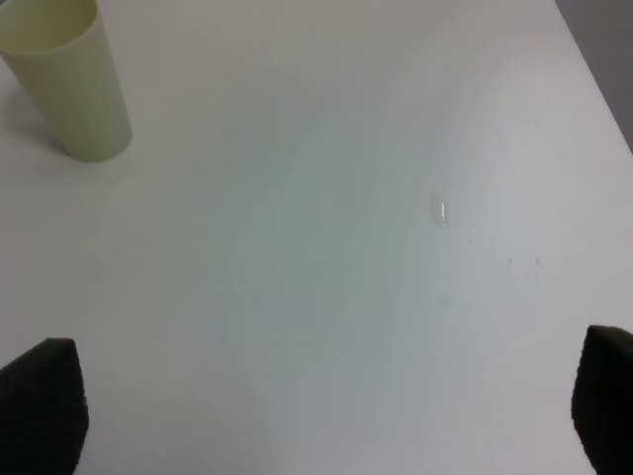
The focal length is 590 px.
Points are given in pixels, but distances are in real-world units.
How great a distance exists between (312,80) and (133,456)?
385mm

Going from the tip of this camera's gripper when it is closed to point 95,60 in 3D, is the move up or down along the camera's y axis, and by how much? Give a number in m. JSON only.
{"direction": "up", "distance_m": 0.157}

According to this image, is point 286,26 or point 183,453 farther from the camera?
point 286,26

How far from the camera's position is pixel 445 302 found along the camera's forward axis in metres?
0.436

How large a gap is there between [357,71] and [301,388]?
1.130 feet

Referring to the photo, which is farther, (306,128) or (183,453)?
(306,128)

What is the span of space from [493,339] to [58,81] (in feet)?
1.142

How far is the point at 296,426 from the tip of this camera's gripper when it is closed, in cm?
27.6

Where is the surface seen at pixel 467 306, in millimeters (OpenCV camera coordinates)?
(111, 47, 435)

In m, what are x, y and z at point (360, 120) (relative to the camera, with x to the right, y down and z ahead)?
(0.043, -0.114, 0.559)

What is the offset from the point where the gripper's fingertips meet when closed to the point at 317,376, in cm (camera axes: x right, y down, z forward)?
(-0.2, 6.0, 28.1)

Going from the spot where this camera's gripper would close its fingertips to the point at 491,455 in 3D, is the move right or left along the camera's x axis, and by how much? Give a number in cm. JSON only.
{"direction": "right", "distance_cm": 10.4}

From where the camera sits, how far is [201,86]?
1.931ft

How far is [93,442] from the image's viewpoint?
37.5cm

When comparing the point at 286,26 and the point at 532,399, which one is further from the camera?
the point at 286,26

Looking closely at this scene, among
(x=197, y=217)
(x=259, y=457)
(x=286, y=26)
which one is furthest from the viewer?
(x=286, y=26)

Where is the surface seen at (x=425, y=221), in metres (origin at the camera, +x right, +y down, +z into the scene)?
(0.090, -0.016, 0.483)

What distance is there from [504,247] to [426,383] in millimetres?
135

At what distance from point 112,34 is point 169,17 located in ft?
0.214

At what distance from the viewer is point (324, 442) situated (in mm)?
374

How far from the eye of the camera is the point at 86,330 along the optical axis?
1.389 ft

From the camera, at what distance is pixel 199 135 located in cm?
54.7

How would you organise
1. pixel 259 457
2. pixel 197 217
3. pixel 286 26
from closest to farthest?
pixel 259 457 < pixel 197 217 < pixel 286 26

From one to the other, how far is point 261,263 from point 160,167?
5.47 inches

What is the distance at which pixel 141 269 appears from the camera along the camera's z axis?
45.5 centimetres

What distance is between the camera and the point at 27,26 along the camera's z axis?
435 mm

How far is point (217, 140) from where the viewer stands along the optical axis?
1.779 feet
